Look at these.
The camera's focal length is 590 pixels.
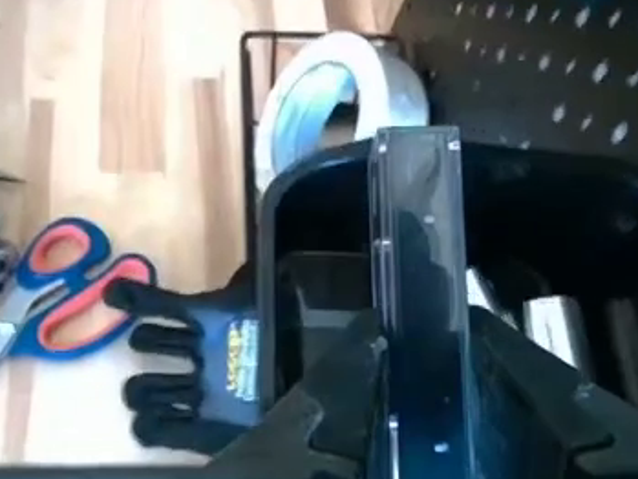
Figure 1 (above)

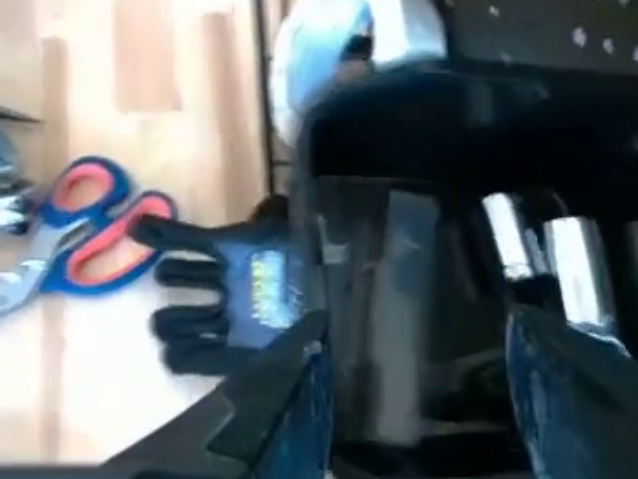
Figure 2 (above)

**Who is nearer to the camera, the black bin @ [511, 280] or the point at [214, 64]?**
black bin @ [511, 280]

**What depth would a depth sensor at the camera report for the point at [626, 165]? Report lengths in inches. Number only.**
6.7

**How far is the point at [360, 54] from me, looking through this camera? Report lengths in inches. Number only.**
14.7

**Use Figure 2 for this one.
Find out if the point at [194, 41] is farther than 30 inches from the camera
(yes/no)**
no

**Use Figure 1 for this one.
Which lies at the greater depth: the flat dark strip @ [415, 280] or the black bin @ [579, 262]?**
black bin

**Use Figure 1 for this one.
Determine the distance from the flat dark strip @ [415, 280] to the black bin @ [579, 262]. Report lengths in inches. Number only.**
4.0

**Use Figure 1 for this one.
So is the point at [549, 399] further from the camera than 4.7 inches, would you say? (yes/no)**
no

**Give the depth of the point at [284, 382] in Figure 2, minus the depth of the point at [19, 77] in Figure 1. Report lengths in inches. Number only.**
-13.4

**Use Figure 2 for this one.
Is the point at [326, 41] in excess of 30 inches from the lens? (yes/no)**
no

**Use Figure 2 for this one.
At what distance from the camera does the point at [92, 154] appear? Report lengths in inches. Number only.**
15.2

